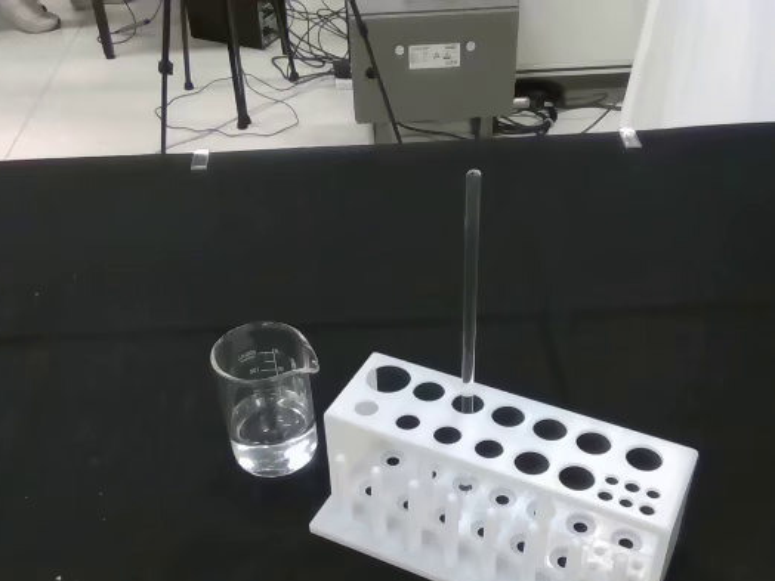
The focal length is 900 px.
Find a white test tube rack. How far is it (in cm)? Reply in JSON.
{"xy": [503, 495], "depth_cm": 55.8}
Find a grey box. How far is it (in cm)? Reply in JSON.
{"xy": [435, 56], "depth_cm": 245.4}
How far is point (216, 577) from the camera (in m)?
0.606
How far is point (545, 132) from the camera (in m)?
2.763
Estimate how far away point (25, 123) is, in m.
2.804
